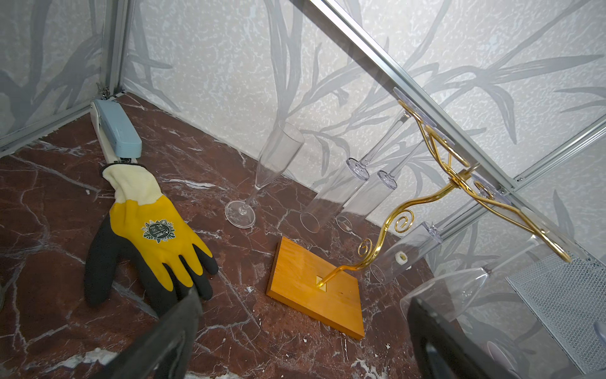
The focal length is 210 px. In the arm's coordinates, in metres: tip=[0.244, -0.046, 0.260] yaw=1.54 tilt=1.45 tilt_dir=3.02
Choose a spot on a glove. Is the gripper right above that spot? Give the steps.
Glove: at (144, 233)
Where the gripper would land: below the image
Error right in the image ≈ -0.110 m
Error up in the image ≈ 0.154 m
Image right, in the arm's axes = (cos(yaw), sin(yaw)) = (cos(1.54), sin(1.54)) = (0.031, 1.000)
Image up, in the arm's axes = (-sin(yaw), cos(yaw)) = (-1.000, 0.031)
Move = error right * image right + error up * image up = -0.110 * (0.031, 1.000) + 0.154 * (-1.000, 0.031) = (-0.157, -0.105) m
Goal = tip + move = (0.244, -0.046) + (-0.157, -0.105) = (0.087, -0.151) m
Distance to move = sqrt((-0.157)^2 + (-0.105)^2) = 0.189 m
Lined up (within 0.02 m)? 0.189 >= 0.02, so no
